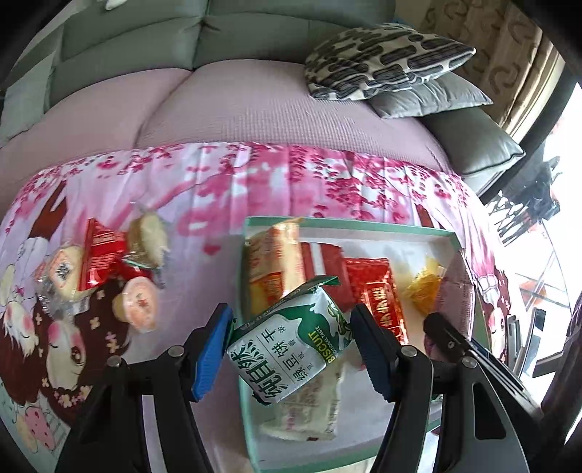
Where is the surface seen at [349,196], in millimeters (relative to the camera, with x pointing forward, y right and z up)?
(287, 80, 72)

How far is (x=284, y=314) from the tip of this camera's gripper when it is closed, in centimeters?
2.7

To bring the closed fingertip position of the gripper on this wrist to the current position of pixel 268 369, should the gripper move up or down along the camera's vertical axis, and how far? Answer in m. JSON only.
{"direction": "down", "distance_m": 0.022}

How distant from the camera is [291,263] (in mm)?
171

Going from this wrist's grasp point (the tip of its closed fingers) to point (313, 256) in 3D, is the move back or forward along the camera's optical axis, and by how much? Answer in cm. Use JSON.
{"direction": "forward", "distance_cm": 7.2}

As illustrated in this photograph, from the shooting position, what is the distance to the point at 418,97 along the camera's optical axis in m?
0.39

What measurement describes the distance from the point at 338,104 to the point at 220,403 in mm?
542

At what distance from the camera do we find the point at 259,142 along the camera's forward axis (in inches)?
12.82

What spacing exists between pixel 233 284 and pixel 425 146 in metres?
0.54

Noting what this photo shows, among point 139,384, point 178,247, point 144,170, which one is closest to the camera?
point 139,384

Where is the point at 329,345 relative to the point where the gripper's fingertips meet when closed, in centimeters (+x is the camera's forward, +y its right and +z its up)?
(-2.6, 2.0, -1.4)

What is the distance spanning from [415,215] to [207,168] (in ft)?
1.01

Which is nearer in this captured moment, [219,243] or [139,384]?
[139,384]

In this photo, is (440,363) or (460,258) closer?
(440,363)

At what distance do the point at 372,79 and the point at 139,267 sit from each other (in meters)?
0.53

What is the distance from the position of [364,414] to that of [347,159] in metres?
0.35

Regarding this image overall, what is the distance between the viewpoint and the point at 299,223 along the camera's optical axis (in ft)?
0.72

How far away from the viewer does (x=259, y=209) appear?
0.25 m

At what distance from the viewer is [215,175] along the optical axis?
265 millimetres

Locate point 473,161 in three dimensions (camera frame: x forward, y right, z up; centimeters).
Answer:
(40.7, 48.4, 23.5)

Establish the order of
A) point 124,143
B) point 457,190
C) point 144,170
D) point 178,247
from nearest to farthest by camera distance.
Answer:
1. point 178,247
2. point 144,170
3. point 124,143
4. point 457,190

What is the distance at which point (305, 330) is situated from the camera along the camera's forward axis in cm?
10.4

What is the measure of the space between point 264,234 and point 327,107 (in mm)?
360

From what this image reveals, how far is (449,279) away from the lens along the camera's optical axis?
14.6 cm

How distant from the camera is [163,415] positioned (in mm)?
44

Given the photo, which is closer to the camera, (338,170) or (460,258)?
(460,258)

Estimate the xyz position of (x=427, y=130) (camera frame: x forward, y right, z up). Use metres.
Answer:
(0.477, 0.389, 0.340)
